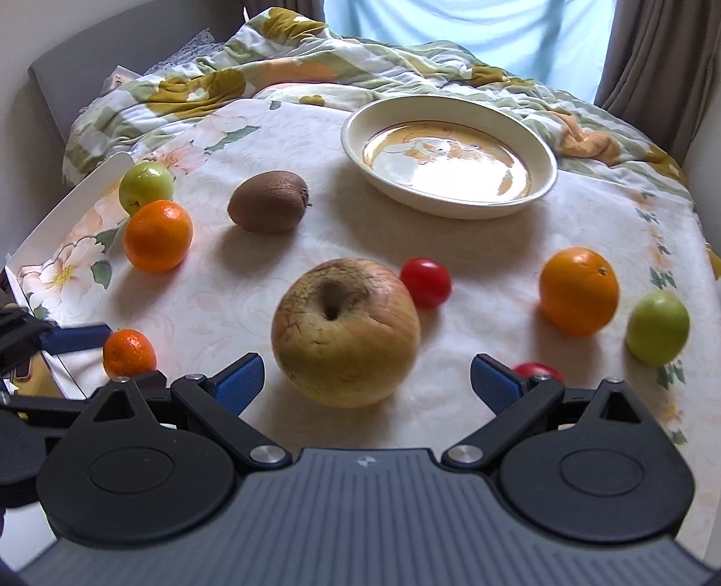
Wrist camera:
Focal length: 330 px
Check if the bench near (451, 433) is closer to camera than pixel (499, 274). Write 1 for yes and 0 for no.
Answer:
1
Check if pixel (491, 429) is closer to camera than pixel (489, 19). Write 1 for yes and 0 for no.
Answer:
1
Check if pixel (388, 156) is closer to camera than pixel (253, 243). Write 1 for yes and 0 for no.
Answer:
0
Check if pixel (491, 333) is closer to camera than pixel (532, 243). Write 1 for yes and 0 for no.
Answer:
1
